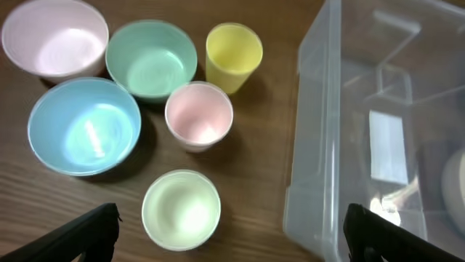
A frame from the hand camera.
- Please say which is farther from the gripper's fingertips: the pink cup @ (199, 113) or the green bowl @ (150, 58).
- The green bowl
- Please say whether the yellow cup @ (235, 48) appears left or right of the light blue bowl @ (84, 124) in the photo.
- Right
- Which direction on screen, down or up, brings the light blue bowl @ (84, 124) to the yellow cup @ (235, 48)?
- Up
